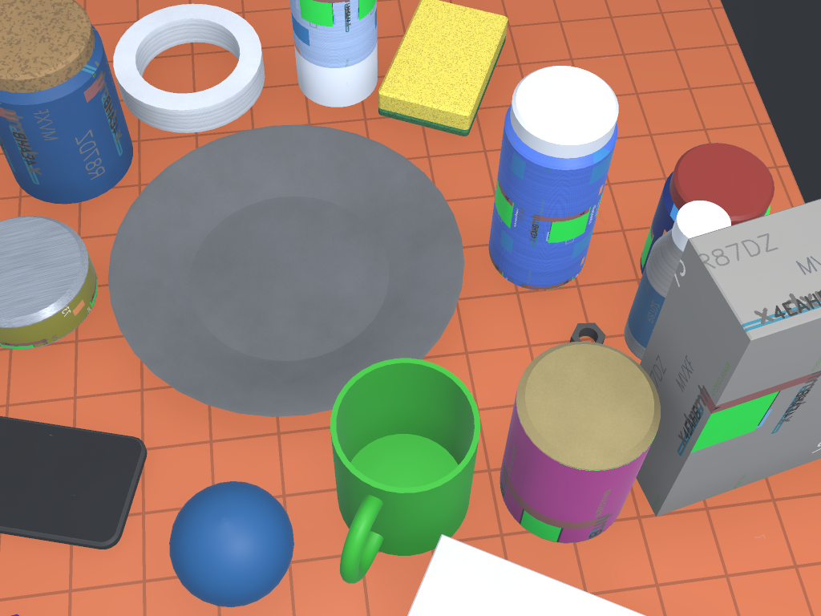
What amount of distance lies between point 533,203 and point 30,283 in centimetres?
31.4

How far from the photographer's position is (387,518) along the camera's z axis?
1.925 ft

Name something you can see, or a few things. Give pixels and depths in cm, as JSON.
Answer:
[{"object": "sponge", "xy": [442, 66], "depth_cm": 80.5}]

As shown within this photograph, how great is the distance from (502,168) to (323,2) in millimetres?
179

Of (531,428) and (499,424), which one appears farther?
(499,424)

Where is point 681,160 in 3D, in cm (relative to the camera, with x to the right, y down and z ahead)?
(16.3, -8.8, 66.3)

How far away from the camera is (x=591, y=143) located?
610mm

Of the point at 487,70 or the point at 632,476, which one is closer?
the point at 632,476

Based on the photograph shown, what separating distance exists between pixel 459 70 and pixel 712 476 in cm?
35.1

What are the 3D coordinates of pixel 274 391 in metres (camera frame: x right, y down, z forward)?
(-0.083, 0.050, 0.671)

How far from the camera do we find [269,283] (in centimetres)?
72.6

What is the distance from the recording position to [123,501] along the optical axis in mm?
638

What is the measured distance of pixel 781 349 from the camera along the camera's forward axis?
49.7 cm

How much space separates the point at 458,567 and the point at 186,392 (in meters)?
0.195

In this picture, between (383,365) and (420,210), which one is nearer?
(383,365)

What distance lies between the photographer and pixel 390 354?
68.5 centimetres

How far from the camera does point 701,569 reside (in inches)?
24.82

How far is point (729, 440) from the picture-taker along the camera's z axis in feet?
1.896
